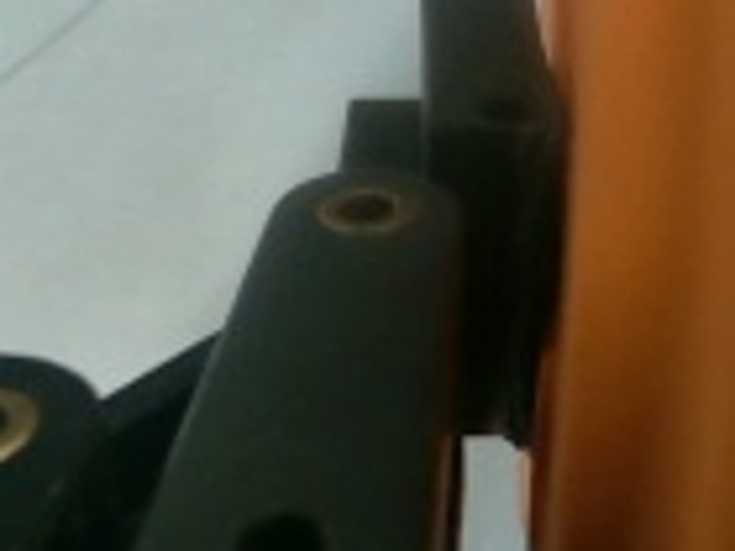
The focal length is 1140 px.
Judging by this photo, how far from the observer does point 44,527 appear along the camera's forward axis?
6.4 cm

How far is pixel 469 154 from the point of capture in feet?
0.292

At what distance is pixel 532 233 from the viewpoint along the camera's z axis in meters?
0.089

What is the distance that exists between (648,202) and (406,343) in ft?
0.066

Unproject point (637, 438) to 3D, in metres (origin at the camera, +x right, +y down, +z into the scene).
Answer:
(0.014, 0.008, 0.059)

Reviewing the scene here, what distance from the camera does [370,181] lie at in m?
0.087

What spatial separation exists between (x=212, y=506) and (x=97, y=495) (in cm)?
1.2

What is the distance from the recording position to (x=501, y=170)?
0.291 ft

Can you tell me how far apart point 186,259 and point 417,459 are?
185 millimetres

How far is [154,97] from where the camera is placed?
0.832 feet

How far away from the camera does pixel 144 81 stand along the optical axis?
10.01 inches

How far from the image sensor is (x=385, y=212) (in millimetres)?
86

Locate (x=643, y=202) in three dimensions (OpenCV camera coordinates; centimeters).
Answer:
(1.4, -0.4, 5.6)

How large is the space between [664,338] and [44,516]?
0.034m

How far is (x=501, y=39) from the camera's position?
100 millimetres

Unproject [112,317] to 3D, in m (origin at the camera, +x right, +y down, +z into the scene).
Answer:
(-0.049, 0.008, 0.231)

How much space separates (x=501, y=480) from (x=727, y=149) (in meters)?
0.215

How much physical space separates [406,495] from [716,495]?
0.053 feet
